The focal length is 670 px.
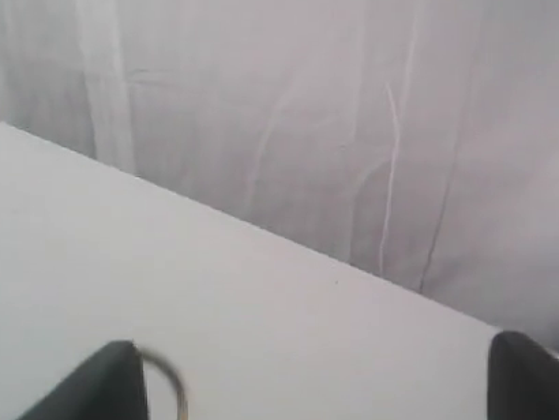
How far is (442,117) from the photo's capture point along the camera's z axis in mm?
557

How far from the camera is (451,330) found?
1.794 ft

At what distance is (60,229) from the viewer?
605mm

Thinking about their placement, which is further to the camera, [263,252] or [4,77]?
[4,77]

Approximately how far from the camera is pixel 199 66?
66.7 cm

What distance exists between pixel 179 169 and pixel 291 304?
0.259 meters

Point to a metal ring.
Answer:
(168, 405)

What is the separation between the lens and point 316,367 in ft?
1.632

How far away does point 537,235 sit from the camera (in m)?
0.557

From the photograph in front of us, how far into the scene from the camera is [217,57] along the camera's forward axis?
0.651 m

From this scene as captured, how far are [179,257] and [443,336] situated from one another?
0.767 feet

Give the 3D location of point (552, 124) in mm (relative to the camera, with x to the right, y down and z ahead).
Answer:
(210, -65, 511)

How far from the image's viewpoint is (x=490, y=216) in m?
0.573

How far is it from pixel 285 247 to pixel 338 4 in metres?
0.218

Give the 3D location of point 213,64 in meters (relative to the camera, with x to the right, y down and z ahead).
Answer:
(-0.064, -0.141, 0.657)

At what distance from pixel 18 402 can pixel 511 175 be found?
403mm

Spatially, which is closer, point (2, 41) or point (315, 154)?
point (315, 154)

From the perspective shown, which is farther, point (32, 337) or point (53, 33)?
point (53, 33)
